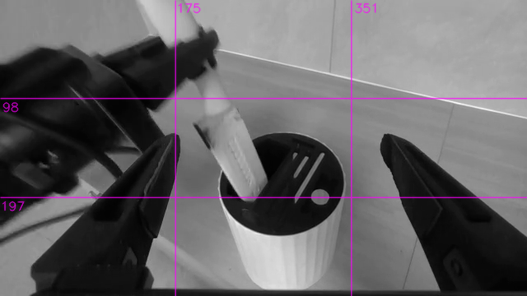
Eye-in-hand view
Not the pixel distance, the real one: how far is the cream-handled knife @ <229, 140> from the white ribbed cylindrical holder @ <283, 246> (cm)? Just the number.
12.6
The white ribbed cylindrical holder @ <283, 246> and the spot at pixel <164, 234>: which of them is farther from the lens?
spot at pixel <164, 234>
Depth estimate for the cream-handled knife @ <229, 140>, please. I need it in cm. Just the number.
27.4
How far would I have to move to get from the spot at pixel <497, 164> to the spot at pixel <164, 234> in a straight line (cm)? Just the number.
68.6
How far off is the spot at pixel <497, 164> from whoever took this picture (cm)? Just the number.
55.2
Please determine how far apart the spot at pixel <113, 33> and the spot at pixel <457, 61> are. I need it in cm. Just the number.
111.4
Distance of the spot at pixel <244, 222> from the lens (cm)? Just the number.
28.3
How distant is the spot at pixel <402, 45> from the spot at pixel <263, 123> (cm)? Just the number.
39.6
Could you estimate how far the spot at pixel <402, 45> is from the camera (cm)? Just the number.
66.5
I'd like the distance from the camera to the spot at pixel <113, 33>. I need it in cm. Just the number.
101.0
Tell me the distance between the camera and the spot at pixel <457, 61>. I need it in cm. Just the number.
62.2
